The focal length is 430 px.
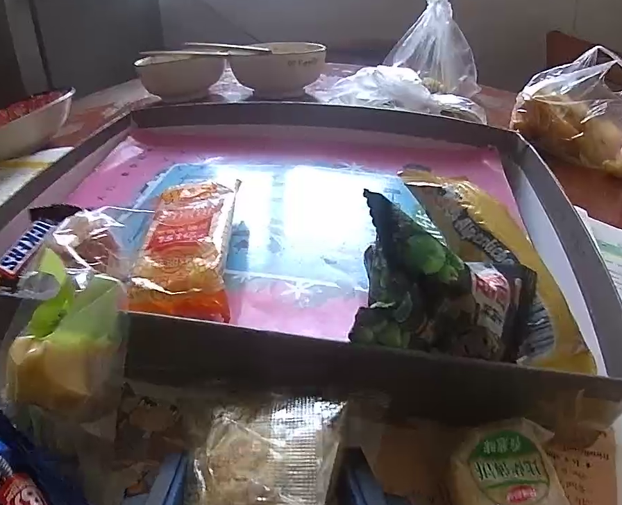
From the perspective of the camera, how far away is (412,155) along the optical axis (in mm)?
290

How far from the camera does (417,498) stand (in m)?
0.113

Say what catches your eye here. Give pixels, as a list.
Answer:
- clear cake bag (264,481)

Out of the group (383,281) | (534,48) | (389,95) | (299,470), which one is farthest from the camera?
(534,48)

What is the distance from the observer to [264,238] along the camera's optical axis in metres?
0.208

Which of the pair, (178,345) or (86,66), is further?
(86,66)

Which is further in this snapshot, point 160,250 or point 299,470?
point 160,250

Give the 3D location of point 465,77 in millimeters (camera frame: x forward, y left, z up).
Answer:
(435, -175, 206)

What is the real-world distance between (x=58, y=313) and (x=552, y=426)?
163 millimetres

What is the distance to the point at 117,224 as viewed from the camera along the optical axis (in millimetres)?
177

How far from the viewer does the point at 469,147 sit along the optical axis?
0.945ft

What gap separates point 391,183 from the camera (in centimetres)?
25.8

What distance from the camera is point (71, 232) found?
163 mm

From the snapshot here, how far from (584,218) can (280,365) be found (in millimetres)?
250

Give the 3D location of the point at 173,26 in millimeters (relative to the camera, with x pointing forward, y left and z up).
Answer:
(1224, 416, 775)

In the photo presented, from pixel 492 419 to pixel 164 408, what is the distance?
112 millimetres

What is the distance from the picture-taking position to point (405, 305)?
115 mm

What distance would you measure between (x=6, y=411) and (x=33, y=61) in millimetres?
940
